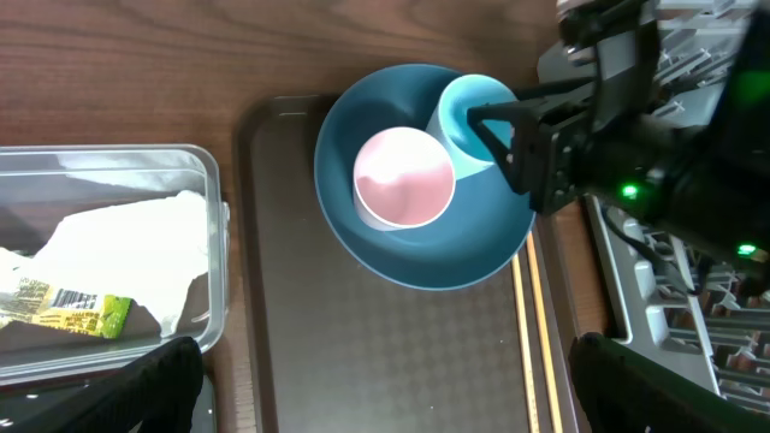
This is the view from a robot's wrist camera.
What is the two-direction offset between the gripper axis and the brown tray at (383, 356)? left by 0.4 cm, down by 18.9 cm
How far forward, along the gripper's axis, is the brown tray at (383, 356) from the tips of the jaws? 18.4 cm
